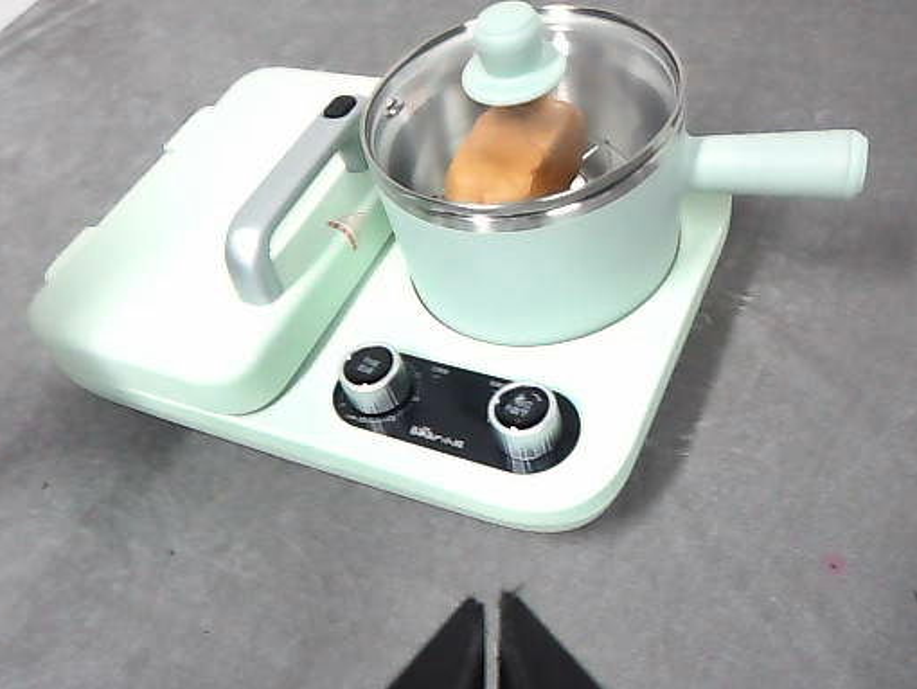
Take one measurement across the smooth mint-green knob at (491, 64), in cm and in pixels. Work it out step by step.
Real span ≈ 4.3 cm
Opposite edges: (462, 82), (544, 33)
Span in the image = sqrt((544 - 462)^2 + (82 - 33)^2) = 96 px
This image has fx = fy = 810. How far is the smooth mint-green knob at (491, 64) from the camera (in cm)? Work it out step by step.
Distance from the camera = focal length * real span / span in the image = 810 * 4.3 / 96 = 36.3 cm
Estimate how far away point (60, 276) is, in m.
0.48
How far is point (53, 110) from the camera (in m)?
0.76
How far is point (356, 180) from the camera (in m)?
0.47
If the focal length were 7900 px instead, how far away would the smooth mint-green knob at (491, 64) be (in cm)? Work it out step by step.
Distance from the camera = focal length * real span / span in the image = 7900 * 4.3 / 96 = 353.9 cm
